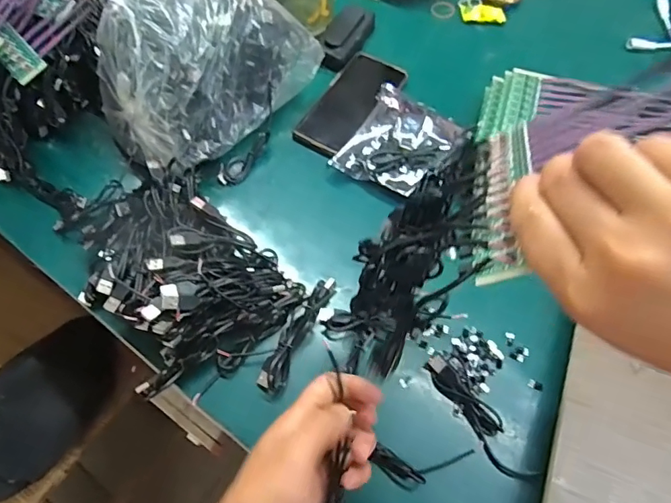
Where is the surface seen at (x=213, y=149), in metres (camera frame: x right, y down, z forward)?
(-0.137, -0.111, 0.522)

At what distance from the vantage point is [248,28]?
1.637ft

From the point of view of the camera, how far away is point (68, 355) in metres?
0.565

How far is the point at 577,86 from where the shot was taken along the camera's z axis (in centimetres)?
58.1

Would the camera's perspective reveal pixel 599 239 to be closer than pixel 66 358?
Yes

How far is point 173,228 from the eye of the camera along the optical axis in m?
0.447

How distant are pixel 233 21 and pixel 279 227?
21.1cm

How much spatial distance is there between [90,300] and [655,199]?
1.431 feet

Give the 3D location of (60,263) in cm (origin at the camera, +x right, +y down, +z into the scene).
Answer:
(-29.1, 1.3, 47.4)

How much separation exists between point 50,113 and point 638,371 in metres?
0.650

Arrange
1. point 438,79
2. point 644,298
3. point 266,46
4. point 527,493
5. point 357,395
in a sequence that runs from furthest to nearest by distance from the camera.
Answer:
1. point 438,79
2. point 266,46
3. point 527,493
4. point 357,395
5. point 644,298

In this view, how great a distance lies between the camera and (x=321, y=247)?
516 millimetres

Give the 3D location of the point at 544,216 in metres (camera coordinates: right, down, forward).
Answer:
(0.086, -0.014, 0.217)

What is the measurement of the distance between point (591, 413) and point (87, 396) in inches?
21.52

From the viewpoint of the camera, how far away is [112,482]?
0.873m

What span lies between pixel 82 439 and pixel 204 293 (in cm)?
33.6

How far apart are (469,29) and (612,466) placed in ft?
1.793

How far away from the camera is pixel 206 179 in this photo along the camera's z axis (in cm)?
52.7

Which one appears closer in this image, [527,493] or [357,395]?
[357,395]

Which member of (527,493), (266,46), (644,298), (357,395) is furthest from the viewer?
(266,46)

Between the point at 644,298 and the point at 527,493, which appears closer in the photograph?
the point at 644,298

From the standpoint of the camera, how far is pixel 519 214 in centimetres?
22.6

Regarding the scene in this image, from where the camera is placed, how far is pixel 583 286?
199 millimetres
